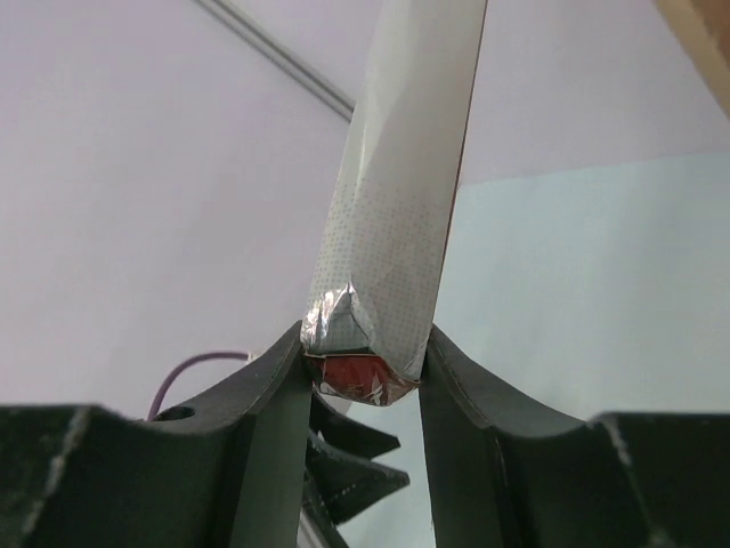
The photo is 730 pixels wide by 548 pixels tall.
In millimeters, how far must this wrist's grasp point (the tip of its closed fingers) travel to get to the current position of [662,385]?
456

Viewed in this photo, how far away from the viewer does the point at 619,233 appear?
0.605m

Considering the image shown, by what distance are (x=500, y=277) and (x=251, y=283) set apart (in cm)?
44.5

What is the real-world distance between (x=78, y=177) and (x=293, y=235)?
1.180ft

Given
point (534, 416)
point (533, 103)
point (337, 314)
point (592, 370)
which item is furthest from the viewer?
point (533, 103)

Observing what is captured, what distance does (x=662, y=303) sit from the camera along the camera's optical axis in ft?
1.678

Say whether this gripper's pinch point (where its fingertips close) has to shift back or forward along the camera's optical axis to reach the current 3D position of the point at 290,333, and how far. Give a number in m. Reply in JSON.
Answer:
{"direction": "back", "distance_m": 0.022}

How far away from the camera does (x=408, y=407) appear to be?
76.4 cm

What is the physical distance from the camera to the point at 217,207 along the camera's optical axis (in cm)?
78.7

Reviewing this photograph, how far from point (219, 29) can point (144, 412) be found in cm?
67.2

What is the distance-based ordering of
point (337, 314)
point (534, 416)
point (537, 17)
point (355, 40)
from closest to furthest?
point (534, 416) < point (337, 314) < point (537, 17) < point (355, 40)

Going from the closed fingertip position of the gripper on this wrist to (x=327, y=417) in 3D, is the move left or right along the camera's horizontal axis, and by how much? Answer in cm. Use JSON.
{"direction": "left", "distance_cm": 4.7}

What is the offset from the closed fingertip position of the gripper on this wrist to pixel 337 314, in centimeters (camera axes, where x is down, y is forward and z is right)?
(-0.6, -2.3, -0.8)

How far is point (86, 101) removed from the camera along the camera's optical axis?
26.94 inches

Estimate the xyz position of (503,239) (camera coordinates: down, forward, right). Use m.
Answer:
(-0.066, 0.793, 0.237)

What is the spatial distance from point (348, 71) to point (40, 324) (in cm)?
64.4

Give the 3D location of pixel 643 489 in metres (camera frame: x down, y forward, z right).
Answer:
(0.015, 0.031, 0.019)

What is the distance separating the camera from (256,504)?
69 mm

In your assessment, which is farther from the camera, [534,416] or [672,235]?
[672,235]

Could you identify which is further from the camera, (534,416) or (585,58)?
(585,58)

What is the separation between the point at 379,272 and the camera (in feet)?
0.427

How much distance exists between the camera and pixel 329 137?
2.858 ft

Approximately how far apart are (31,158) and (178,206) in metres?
0.213

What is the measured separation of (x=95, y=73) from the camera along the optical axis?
2.253 ft

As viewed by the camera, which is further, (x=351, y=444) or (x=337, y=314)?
(x=351, y=444)

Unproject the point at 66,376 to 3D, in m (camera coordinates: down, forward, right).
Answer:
(0.159, 0.705, -0.485)

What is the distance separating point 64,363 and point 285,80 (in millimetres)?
612
